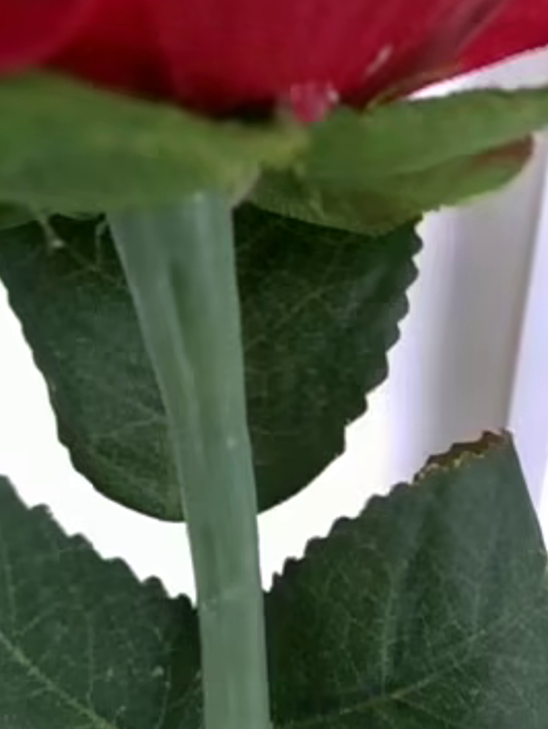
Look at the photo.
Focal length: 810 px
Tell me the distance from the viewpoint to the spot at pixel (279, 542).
0.270 meters.
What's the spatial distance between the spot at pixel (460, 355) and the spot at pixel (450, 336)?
0.008 meters.
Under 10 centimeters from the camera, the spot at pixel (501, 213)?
No.
